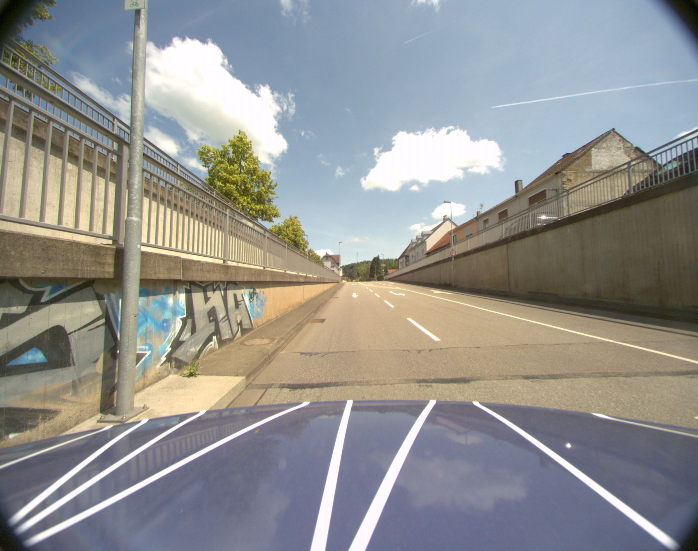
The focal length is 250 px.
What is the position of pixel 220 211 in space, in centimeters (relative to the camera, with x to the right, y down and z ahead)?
(-267, -137, 504)

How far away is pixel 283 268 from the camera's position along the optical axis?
9.66m

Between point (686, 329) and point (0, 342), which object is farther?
point (686, 329)

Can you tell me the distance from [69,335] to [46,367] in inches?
11.5

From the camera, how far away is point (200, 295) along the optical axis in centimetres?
430

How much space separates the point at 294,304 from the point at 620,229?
13071mm

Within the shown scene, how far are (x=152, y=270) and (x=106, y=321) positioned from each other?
2.46 ft

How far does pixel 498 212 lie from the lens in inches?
1140

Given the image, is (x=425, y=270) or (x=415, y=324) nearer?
(x=415, y=324)

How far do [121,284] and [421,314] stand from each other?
9300mm

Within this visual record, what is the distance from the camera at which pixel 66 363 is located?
2279 millimetres

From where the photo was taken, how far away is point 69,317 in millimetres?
2316

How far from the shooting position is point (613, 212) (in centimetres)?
920

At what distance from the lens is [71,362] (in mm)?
2311

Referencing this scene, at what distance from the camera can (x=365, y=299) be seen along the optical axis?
657 inches

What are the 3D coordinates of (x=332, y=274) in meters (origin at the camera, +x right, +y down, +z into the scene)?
(-2.48, -0.50, 35.12)

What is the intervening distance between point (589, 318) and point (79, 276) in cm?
1185

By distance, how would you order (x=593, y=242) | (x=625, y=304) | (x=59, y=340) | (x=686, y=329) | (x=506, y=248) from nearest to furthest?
(x=59, y=340) < (x=686, y=329) < (x=625, y=304) < (x=593, y=242) < (x=506, y=248)

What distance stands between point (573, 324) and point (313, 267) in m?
13.8

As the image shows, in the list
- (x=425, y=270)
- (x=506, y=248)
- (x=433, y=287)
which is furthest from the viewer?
(x=425, y=270)

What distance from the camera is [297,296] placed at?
1184 cm

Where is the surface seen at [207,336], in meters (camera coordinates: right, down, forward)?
(-2.62, 1.06, 4.48)

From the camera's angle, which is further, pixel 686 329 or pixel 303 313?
pixel 303 313
